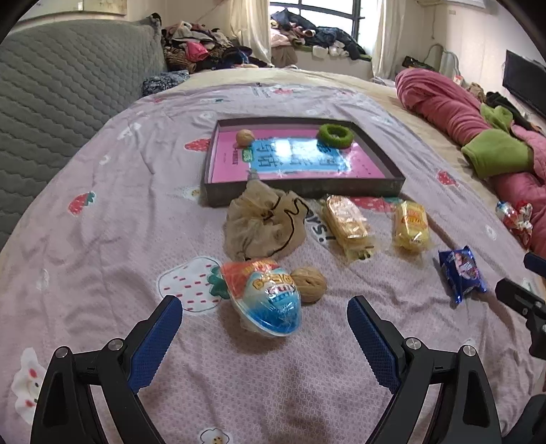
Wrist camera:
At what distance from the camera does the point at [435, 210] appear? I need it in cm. Approximately 28.9 cm.
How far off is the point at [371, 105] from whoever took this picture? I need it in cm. Approximately 67.9 cm.
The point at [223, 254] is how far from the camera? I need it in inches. Approximately 8.8 in.
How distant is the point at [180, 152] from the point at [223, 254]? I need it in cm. Approximately 25.9 cm.
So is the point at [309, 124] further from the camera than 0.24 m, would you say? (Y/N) Y.
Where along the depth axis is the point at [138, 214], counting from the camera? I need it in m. Approximately 0.254 m.
